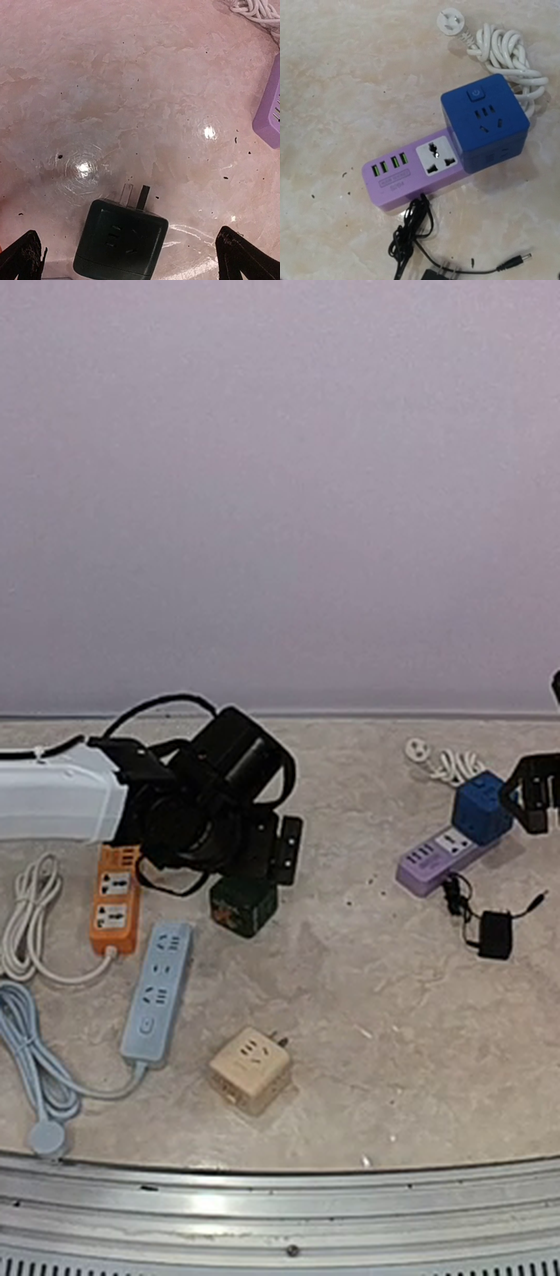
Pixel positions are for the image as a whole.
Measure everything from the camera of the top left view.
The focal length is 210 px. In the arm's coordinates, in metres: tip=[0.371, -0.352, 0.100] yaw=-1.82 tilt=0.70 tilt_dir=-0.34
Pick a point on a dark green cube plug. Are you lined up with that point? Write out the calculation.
Dark green cube plug: pixel (122, 239)
Where the gripper would land, going straight down: (123, 229)
Offset right in the picture ≈ -0.001 m
Offset up in the picture ≈ -0.007 m
Picture right, in the arm's axes = (cos(yaw), sin(yaw)) = (cos(-1.82), sin(-1.82)) = (-0.247, -0.969)
Picture up, in the arm's axes = (-sin(yaw), cos(yaw)) = (0.969, -0.247)
Move = offset right × picture right + offset up × picture up = -0.001 × (-0.247, -0.969) + (-0.007) × (0.969, -0.247) = (-0.007, 0.003) m
Goal = tip + move = (0.371, -0.352) + (-0.007, 0.003) = (0.364, -0.349) m
Length of the move = √((-0.007)² + 0.003²) = 0.008 m
Lined up (within 0.02 m)? 0.008 < 0.02, so yes
